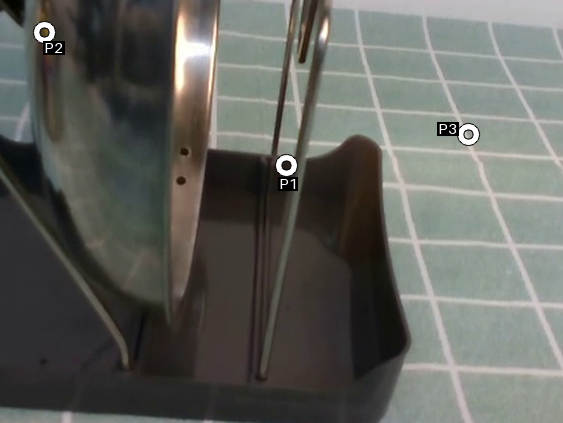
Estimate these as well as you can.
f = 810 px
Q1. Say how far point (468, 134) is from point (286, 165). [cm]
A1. Approximately 16.2 cm.

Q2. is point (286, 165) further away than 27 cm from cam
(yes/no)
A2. Yes.

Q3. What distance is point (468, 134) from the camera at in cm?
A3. Approximately 55.1 cm.

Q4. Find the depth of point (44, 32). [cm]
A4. Approximately 22.2 cm.

